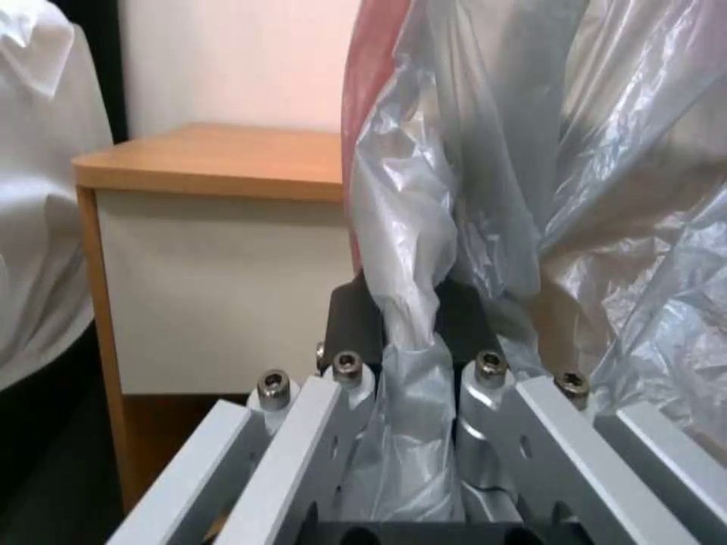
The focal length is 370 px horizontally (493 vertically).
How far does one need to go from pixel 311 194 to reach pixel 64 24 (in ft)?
1.016

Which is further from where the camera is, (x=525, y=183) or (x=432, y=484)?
(x=525, y=183)

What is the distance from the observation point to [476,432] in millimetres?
96

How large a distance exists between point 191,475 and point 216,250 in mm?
253

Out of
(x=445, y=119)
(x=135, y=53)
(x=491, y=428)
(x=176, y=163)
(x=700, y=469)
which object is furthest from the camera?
(x=135, y=53)

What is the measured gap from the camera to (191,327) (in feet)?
1.049

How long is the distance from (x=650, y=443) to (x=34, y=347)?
0.430 m

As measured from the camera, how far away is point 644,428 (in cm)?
7.4

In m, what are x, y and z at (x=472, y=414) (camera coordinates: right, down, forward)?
(0.028, 0.027, 0.095)

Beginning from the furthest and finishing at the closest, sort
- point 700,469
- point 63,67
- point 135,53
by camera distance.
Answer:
point 135,53 → point 63,67 → point 700,469

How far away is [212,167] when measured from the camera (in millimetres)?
298

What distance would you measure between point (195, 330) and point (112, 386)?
0.085 metres

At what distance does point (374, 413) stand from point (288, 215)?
222 millimetres

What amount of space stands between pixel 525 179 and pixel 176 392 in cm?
32.4

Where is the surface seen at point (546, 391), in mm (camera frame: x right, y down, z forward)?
(40, 20, 82)

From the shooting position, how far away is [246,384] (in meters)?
0.342

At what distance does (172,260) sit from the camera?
301mm

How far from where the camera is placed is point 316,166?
0.342 meters

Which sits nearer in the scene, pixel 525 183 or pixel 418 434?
pixel 418 434

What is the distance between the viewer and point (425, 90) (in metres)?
0.115

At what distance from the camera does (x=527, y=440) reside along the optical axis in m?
0.081

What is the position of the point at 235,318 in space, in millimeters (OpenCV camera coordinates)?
(-111, 29, 323)

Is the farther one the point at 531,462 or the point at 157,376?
the point at 157,376
